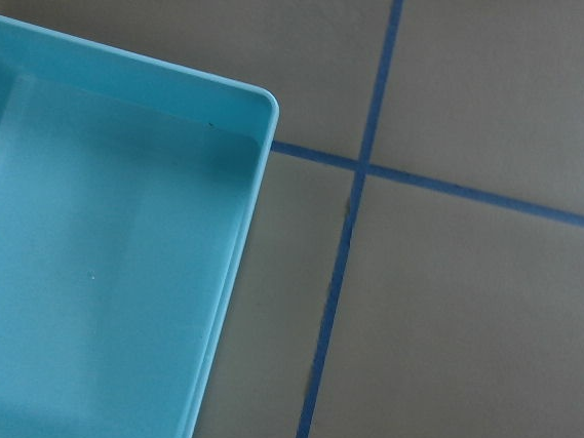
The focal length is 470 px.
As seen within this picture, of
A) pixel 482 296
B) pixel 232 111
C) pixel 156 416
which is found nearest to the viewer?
pixel 232 111

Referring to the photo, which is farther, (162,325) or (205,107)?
(162,325)

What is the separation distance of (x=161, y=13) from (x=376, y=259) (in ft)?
0.97

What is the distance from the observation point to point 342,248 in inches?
16.73

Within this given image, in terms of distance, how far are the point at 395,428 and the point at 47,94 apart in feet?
1.39

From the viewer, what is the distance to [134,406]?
401 mm

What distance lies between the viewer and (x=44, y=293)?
1.324 feet

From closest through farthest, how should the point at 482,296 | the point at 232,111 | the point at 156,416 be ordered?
1. the point at 232,111
2. the point at 156,416
3. the point at 482,296

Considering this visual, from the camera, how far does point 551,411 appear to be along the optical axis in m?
0.43

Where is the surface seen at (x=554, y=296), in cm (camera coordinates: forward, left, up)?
(43.5, -23.9, -7.1)

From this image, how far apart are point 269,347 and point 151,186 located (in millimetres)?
175

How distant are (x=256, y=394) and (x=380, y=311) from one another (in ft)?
0.43

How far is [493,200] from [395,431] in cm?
22.5

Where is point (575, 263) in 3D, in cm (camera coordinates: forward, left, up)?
(43.8, -26.0, -4.1)

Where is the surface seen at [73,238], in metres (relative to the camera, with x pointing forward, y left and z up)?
(0.408, 0.189, -0.017)

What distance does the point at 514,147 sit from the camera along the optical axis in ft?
1.45

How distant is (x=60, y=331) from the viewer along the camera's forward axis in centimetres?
40.2

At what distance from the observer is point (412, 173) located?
17.10 inches

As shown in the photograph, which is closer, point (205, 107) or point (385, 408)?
point (205, 107)

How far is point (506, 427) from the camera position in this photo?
0.42 m

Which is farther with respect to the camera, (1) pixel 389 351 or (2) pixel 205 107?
(1) pixel 389 351

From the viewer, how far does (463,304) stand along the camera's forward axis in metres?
0.43

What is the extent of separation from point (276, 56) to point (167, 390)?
12.20 inches
